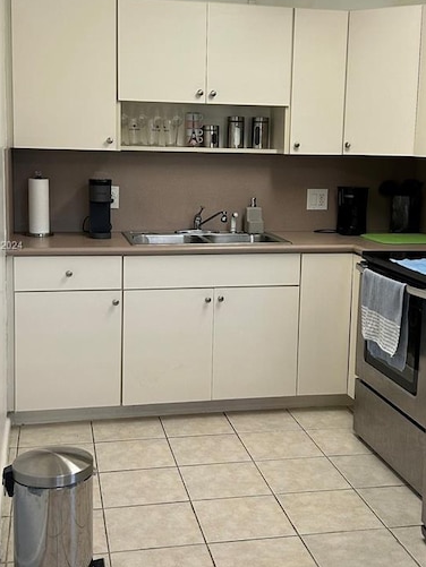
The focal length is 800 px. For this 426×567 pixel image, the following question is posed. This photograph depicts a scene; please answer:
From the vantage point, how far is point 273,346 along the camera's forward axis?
421 centimetres

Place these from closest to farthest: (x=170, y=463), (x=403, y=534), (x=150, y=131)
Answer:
(x=403, y=534) → (x=170, y=463) → (x=150, y=131)

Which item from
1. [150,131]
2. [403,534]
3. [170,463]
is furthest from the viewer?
[150,131]

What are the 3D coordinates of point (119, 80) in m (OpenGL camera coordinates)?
(-0.48, 1.04, -4.04)

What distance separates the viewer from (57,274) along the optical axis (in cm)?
389

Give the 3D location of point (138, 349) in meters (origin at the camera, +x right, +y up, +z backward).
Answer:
(-0.37, -0.33, -4.06)

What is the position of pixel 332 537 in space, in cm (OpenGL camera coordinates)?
(45, -94, -301)

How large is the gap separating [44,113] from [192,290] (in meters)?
1.15

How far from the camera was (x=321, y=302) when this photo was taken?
420 cm

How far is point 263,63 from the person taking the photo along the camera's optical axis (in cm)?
419

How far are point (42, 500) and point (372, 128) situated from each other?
105 inches

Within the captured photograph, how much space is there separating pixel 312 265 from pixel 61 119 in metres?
1.48

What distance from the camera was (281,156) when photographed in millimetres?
4674

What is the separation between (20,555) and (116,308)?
5.09 ft

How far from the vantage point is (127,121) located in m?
4.32

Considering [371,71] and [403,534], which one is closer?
[403,534]

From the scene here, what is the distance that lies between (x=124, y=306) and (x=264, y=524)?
137 centimetres

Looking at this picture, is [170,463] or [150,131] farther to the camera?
[150,131]

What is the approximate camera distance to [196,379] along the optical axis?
163 inches

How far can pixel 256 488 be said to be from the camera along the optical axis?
3406 millimetres

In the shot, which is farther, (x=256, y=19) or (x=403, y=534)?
(x=256, y=19)

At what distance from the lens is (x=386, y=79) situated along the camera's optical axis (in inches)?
165

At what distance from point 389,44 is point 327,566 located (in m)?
2.68
